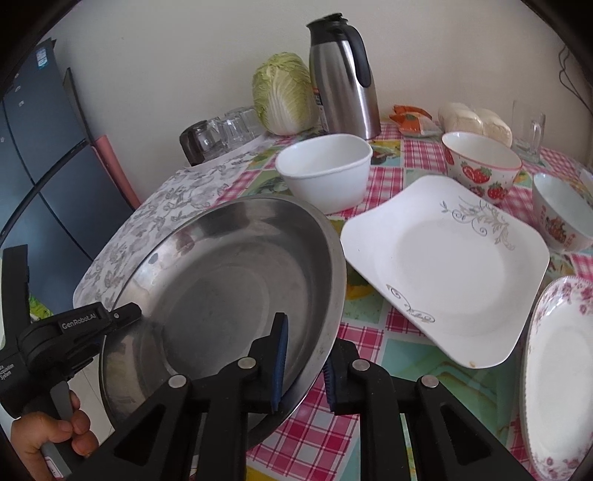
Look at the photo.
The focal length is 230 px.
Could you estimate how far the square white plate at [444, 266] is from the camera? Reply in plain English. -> It's 0.167 metres away.
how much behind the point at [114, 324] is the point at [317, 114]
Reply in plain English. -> 0.311 metres, approximately.
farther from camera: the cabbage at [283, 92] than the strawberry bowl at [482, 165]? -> yep
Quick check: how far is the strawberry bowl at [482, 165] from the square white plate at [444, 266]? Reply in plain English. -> I'd say 0.120 metres.
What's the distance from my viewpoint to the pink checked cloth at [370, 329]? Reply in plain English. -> The depth is 0.157 metres.
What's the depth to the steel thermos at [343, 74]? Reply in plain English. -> Close to 0.301 metres.
